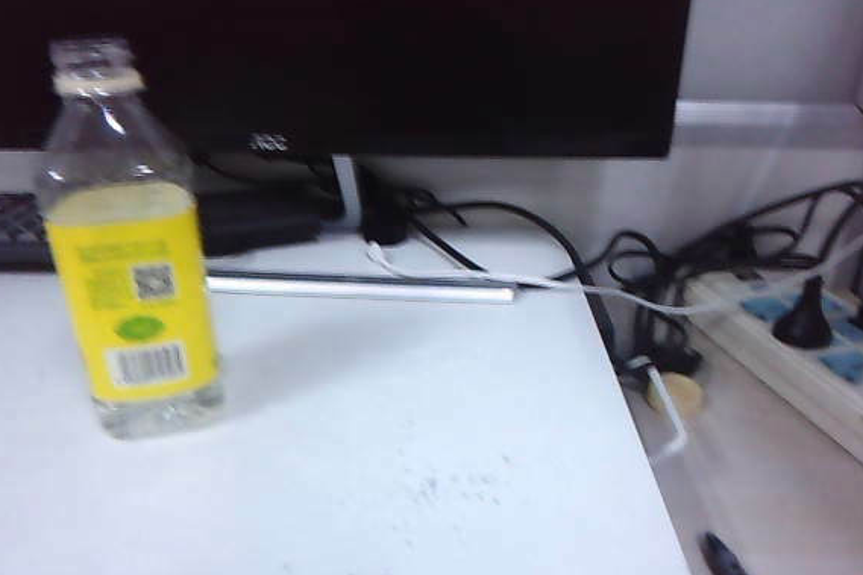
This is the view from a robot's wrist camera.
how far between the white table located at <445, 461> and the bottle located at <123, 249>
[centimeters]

16.2 cm.

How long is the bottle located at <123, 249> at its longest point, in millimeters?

169 mm.

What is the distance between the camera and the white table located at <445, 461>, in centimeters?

30.8 cm.

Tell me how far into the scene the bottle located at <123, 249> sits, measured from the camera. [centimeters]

28.2 cm.

